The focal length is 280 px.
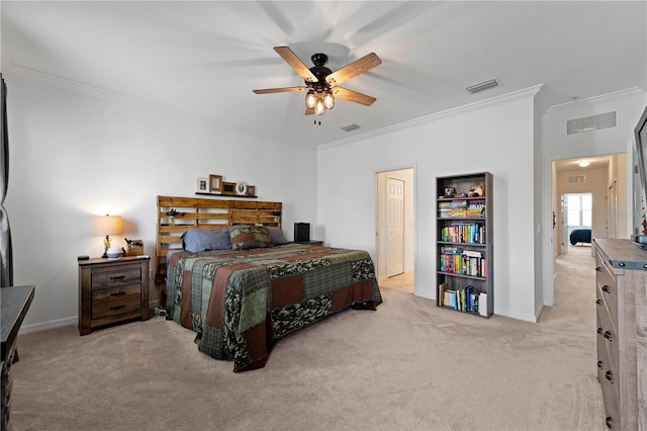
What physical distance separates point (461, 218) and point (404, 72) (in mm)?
1942

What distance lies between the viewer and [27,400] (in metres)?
1.86

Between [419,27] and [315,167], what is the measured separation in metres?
3.88

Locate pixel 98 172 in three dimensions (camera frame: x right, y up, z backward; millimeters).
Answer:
(-2682, 512, -3391)

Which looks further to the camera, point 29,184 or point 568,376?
point 29,184

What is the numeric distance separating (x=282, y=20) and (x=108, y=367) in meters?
3.04

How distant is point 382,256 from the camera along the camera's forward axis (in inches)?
209

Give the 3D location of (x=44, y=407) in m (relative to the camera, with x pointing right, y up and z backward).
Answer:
(-1.77, -1.22, -1.80)

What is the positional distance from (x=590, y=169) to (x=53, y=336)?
11775 mm

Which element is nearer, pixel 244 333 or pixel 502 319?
pixel 244 333

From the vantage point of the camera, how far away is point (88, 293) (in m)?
2.91

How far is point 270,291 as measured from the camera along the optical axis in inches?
102

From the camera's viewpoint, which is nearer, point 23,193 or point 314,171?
point 23,193

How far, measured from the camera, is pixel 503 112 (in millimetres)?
3549

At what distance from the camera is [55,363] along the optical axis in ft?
7.61

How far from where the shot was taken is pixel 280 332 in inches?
106

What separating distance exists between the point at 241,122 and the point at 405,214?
372cm

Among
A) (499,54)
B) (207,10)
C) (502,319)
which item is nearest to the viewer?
(207,10)

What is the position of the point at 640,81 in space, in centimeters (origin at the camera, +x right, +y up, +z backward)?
(341, 144, -306)

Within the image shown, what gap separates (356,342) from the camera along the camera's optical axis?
2.74 metres

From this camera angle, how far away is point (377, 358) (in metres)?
2.44

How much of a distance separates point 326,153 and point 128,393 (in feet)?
15.8

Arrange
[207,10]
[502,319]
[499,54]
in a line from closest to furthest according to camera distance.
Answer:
[207,10], [499,54], [502,319]
